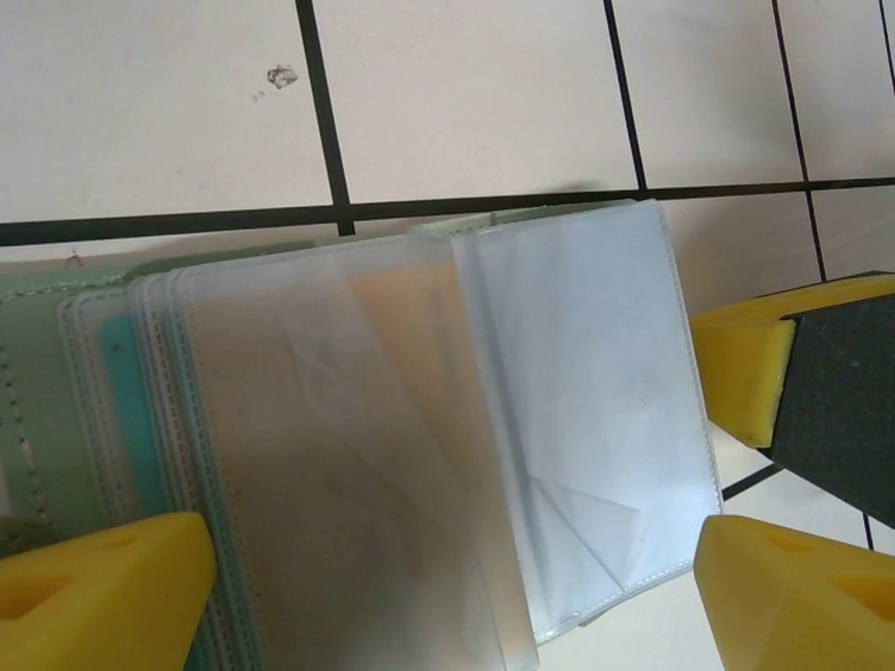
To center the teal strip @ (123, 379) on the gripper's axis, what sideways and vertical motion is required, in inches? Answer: 2.2 in left and 1.0 in up
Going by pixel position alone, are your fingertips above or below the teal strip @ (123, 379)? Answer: below
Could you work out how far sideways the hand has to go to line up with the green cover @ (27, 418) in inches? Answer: 2.7 in left
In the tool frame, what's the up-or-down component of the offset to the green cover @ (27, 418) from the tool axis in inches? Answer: 0.8 in up
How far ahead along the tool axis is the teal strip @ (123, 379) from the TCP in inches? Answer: roughly 0.4 in
